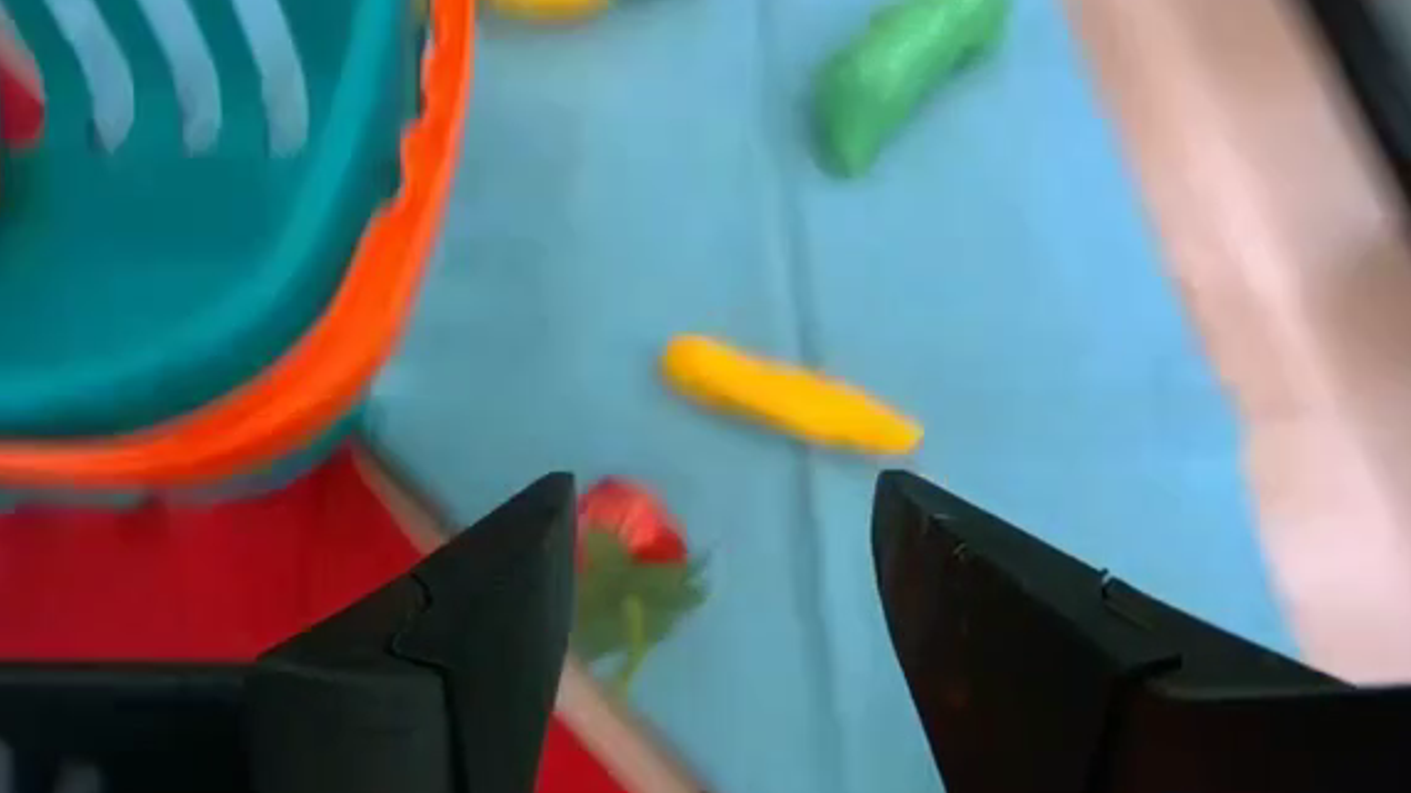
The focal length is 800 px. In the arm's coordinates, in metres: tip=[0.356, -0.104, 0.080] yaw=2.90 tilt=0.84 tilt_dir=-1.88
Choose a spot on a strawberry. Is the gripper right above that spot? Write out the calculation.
Strawberry: at (623, 539)
Where the gripper would land: (658, 621)
Gap right in the picture ≈ -0.007 m
Gap up in the picture ≈ 0.014 m
Picture right, in the arm's axes = (cos(yaw), sin(yaw)) = (cos(2.90), sin(2.90)) = (-0.971, 0.239)
Picture up, in the arm's axes = (-sin(yaw), cos(yaw)) = (-0.239, -0.971)
Move = gap right × picture right + gap up × picture up = -0.007 × (-0.971, 0.239) + 0.014 × (-0.239, -0.971) = (0.003, -0.015) m
Goal = tip + move = (0.356, -0.104) + (0.003, -0.015) = (0.359, -0.119) m
Distance to move = √(0.003² + (-0.015)²) = 0.015 m
Lined up (within 0.02 m)? 0.015 < 0.02, so yes
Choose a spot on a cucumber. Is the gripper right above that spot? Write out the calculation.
Cucumber: at (905, 62)
Where the gripper would land: (658, 621)
Gap right in the picture ≈ 0.075 m
Gap up in the picture ≈ 0.157 m
Picture right, in the arm's axes = (cos(yaw), sin(yaw)) = (cos(2.90), sin(2.90)) = (-0.971, 0.239)
Picture up, in the arm's axes = (-sin(yaw), cos(yaw)) = (-0.239, -0.971)
Move = gap right × picture right + gap up × picture up = 0.075 × (-0.971, 0.239) + 0.157 × (-0.239, -0.971) = (-0.110, -0.135) m
Goal = tip + move = (0.356, -0.104) + (-0.110, -0.135) = (0.246, -0.239) m
Distance to move = √((-0.110)² + (-0.135)²) = 0.174 m
Lined up (within 0.02 m)? 0.174 ≥ 0.02, so no
